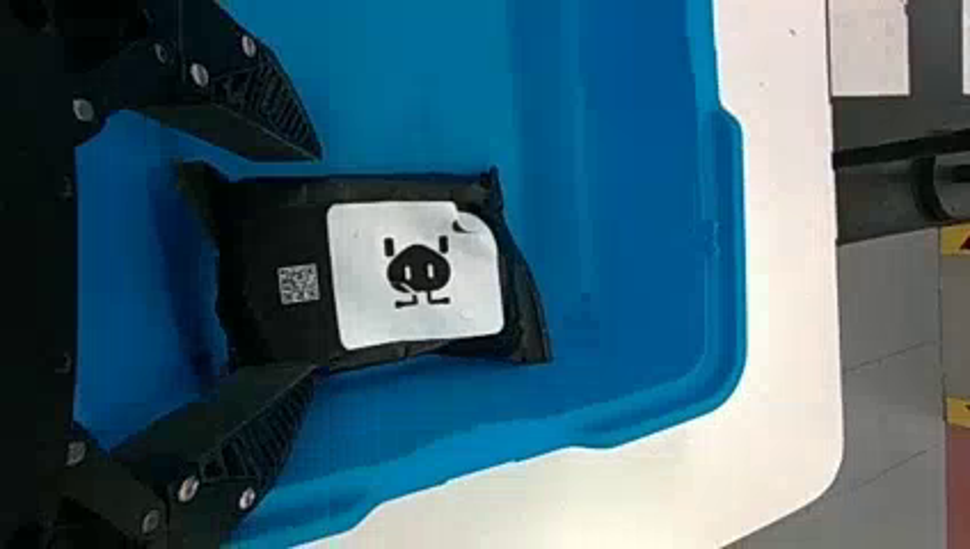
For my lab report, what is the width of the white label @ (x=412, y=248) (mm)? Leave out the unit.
64
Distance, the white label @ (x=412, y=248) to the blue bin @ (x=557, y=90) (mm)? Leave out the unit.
115
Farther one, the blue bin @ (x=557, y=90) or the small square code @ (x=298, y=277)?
blue bin
